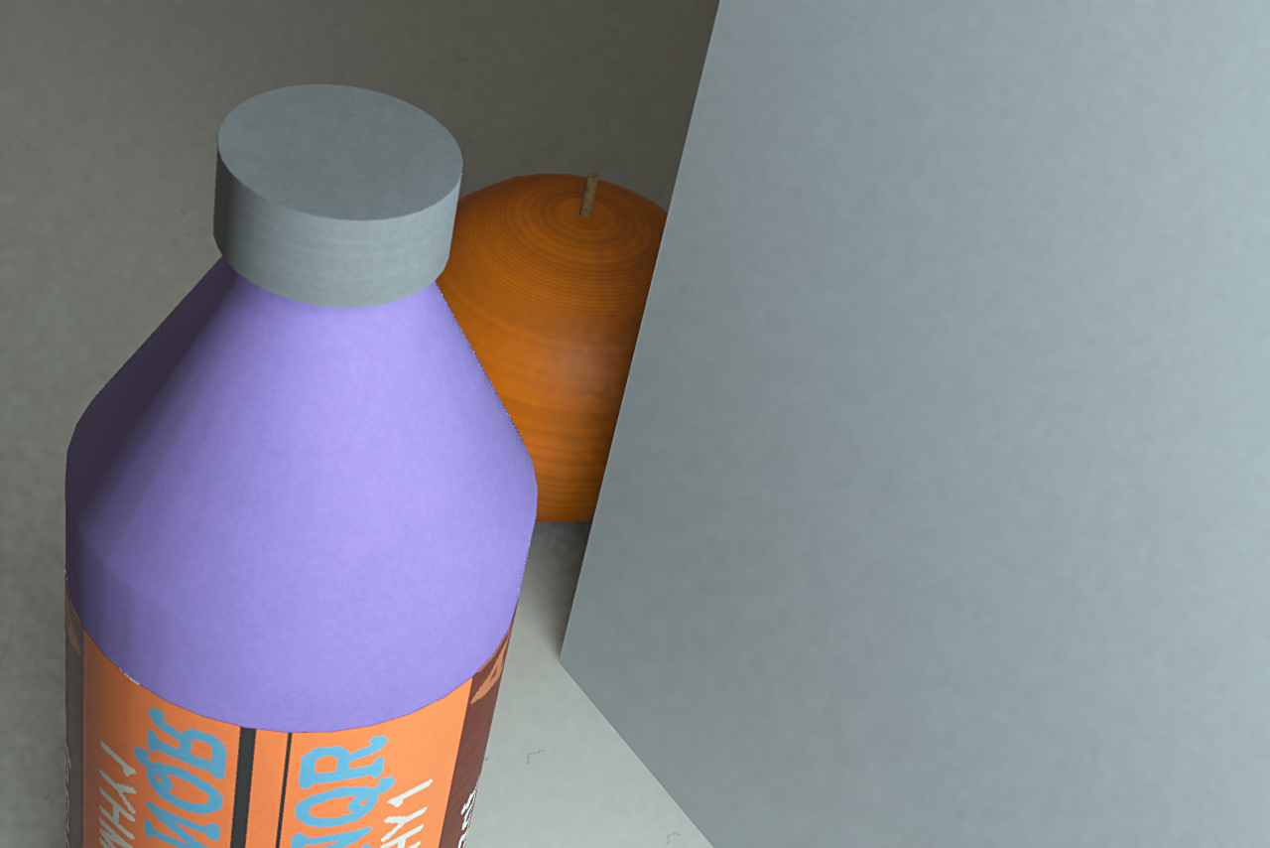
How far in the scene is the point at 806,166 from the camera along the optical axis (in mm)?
306

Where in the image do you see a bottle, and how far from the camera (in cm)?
(297, 513), 23.9 cm

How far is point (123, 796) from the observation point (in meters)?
0.272

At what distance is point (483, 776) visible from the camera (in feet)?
1.273

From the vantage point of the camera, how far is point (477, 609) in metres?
0.256

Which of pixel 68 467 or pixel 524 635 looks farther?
pixel 524 635

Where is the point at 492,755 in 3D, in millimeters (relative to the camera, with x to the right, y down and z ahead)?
(-30, 69, 393)

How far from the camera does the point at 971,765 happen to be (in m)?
0.313

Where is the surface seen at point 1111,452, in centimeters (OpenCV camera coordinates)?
(6.8, 0.4, 27.0)

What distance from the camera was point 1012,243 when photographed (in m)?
0.274

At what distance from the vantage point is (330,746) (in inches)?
10.11

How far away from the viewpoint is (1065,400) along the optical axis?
0.274 m

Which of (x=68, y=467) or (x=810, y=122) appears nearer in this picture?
(x=68, y=467)

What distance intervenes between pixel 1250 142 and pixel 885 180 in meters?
0.067

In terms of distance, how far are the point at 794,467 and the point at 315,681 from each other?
111mm

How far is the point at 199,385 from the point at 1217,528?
138 millimetres

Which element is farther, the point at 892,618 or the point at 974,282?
the point at 892,618

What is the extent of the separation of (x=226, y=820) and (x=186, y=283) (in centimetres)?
25.0
